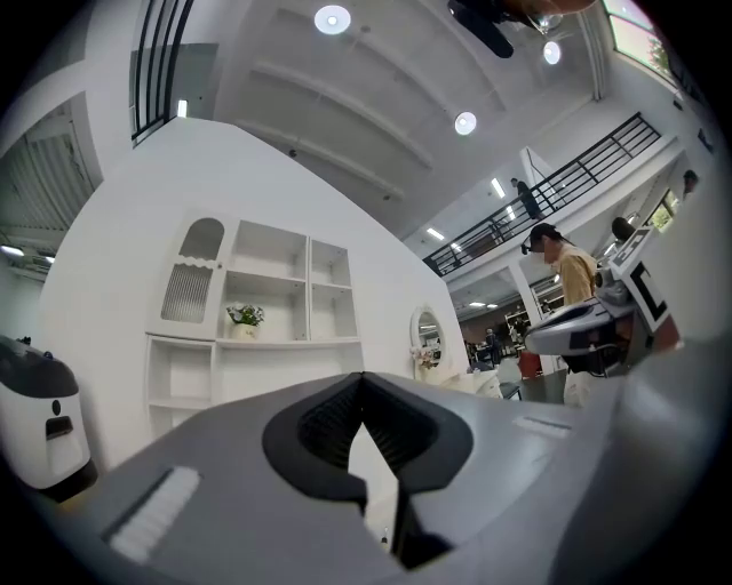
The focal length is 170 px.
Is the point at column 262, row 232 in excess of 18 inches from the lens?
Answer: yes
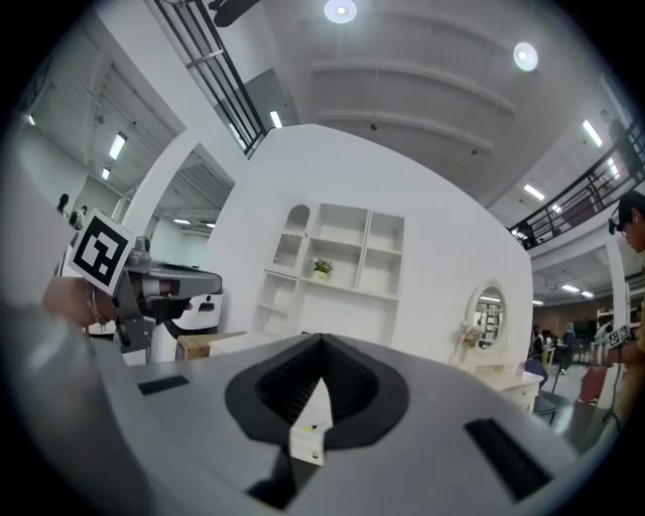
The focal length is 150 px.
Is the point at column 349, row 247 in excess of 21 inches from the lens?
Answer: yes
